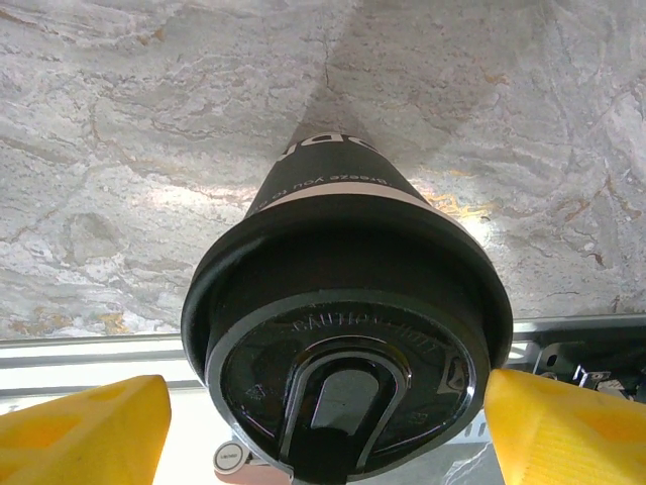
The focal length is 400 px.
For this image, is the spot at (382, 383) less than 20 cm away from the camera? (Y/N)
Y.
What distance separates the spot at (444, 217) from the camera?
9.3 cm.
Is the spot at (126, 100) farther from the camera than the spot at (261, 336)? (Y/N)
Y.
